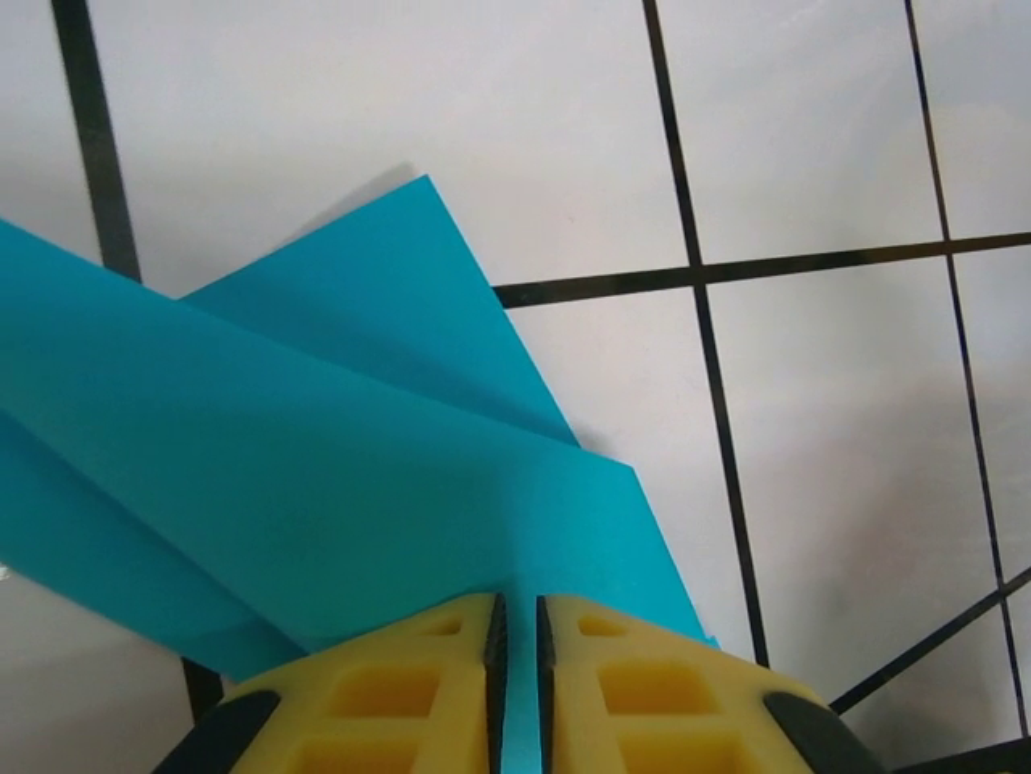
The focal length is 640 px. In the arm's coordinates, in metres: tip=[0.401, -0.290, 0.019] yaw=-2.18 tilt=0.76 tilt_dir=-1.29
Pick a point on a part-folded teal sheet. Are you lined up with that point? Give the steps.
Part-folded teal sheet: at (351, 450)
Where the gripper would land, going straight down: (518, 621)
Offset right in the picture: about -0.027 m
Offset up in the picture: about 0.025 m
Picture right, in the arm's axes = (cos(yaw), sin(yaw)) = (cos(-2.18), sin(-2.18)) = (-0.572, -0.820)
Picture up, in the arm's axes = (-sin(yaw), cos(yaw)) = (0.820, -0.572)
Move = offset right * picture right + offset up * picture up = -0.027 * (-0.572, -0.820) + 0.025 * (0.820, -0.572) = (0.036, 0.008) m
Goal = tip + move = (0.401, -0.290) + (0.036, 0.008) = (0.437, -0.282) m
Length of the move = sqrt(0.036^2 + 0.008^2) = 0.037 m
Lined up (within 0.02 m)? 0.037 >= 0.02, so no
